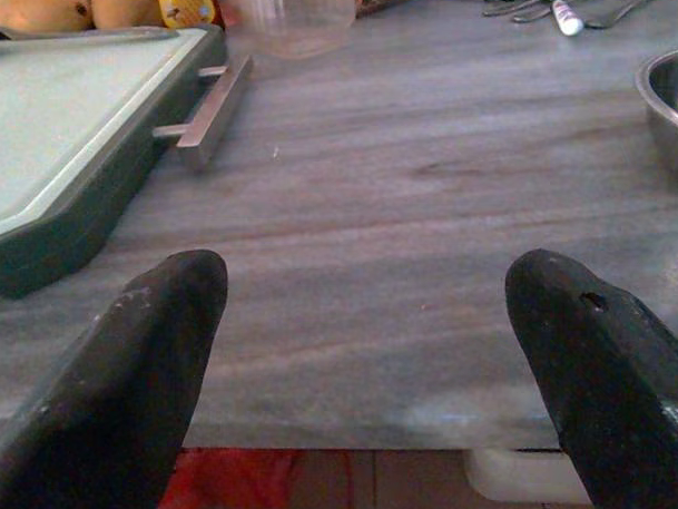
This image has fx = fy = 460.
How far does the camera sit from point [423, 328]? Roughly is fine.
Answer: ~13 cm
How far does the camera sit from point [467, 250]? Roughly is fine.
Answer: ~15 cm
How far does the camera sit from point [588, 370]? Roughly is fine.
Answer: ~7 cm
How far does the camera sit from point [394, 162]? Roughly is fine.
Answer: ~20 cm
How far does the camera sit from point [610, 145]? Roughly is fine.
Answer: ~19 cm
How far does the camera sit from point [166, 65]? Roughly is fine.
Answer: ~27 cm
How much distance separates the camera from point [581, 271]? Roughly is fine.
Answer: ~8 cm
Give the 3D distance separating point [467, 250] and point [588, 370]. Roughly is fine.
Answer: ~8 cm
